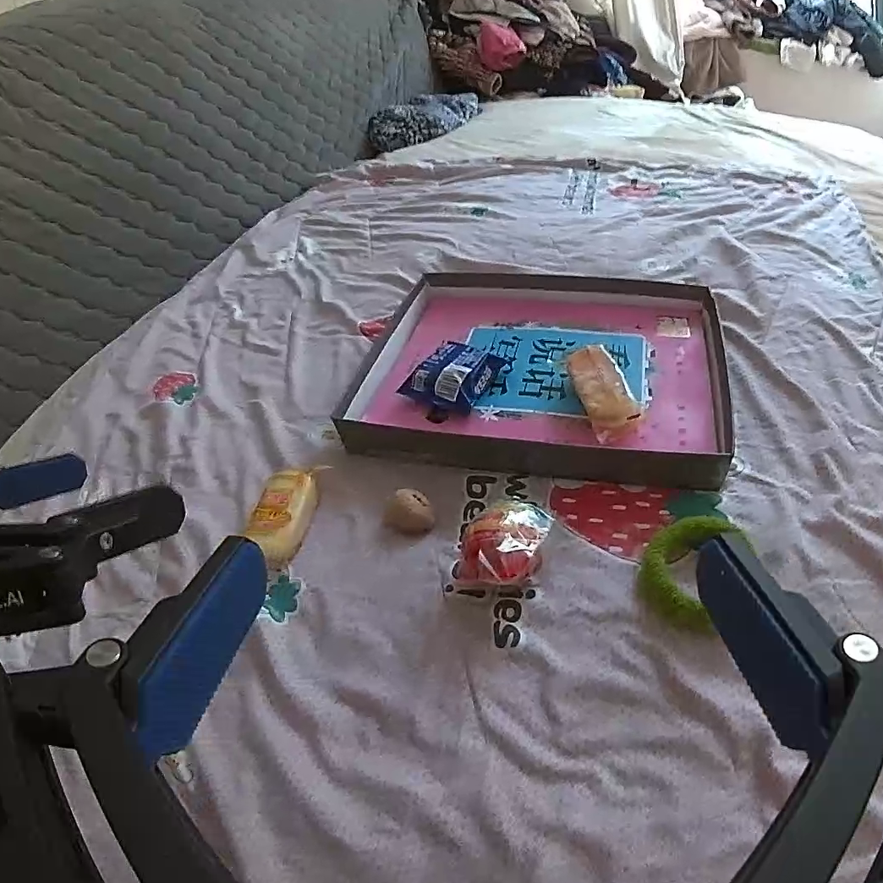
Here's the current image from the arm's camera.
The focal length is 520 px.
(1) If this photo were flipped top-to-bottom, would the red wrapped snack appear to the left or right of the yellow wrapped cake?
Solution: right
(2) To push the blue snack pack away from the yellow wrapped cake, which side of the blue snack pack does my hand go on, left or right, from the camera's view?
Solution: left
